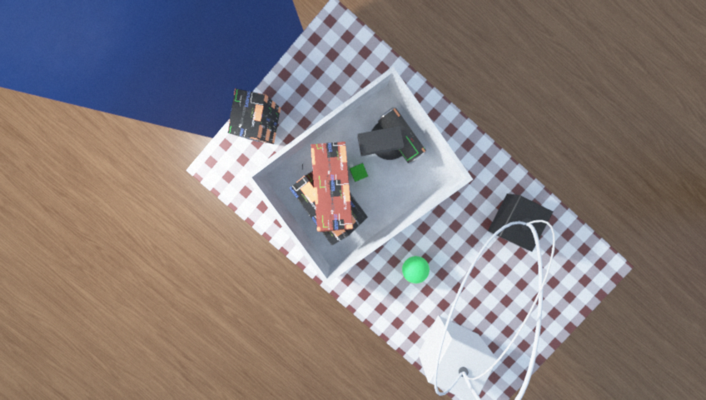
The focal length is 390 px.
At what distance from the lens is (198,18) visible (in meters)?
0.969

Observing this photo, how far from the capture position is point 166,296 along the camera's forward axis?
6.029ft

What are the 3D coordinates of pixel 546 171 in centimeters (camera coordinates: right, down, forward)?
(88.4, -13.1, 178.8)

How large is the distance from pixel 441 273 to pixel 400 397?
1.150m

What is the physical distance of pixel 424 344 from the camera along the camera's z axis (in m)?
0.999

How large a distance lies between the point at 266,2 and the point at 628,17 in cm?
159.7

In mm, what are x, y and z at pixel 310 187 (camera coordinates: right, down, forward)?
(-93, -27, 870)

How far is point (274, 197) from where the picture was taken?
36.67 inches

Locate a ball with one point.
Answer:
(415, 269)

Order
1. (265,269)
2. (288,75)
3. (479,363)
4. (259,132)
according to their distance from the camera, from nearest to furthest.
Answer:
(259,132) → (479,363) → (288,75) → (265,269)

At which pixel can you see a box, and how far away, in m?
(331, 187), 0.829 m

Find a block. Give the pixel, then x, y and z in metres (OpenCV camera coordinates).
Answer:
(380, 141), at (0.061, -0.129, 0.863)

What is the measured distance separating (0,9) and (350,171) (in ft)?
2.169

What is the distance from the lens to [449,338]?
86.8 centimetres

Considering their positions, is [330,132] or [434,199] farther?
[330,132]

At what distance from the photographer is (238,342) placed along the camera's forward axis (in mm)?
1851

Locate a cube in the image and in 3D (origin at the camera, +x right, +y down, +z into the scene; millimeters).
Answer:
(359, 172), at (15, -67, 940)

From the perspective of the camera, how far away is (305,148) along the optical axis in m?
0.972

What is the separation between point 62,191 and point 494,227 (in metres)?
1.889

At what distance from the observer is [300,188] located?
88.7cm
